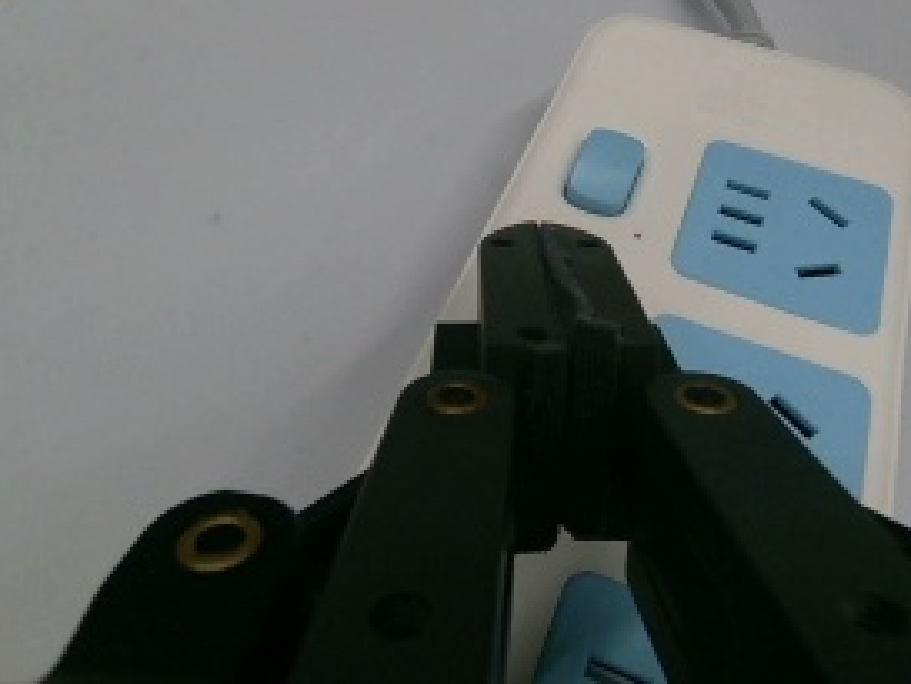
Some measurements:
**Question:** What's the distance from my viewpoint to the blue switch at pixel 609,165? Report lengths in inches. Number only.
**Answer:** 5.3

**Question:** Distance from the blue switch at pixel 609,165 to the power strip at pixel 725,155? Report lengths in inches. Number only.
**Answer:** 0.9

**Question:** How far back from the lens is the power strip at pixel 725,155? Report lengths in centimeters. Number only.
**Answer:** 13.8

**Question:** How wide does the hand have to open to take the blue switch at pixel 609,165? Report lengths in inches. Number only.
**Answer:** 0.4

